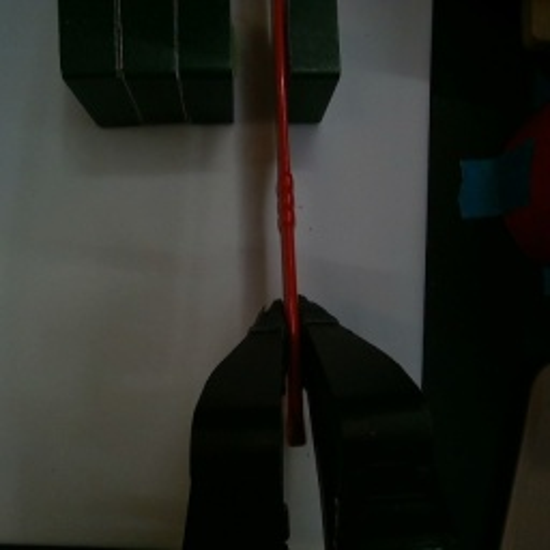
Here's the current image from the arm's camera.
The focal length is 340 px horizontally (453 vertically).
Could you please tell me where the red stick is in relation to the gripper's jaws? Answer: Between the jaws
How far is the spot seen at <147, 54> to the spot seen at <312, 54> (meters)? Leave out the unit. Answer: 0.070
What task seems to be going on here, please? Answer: Moving a held item into a gap
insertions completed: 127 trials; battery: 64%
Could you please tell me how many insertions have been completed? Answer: 127 trials have been completed.
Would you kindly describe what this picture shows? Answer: A black gripper holds a thin red stick that extends towards dark green blocks on a pale surface, with a piece of blue tape visible at the right.
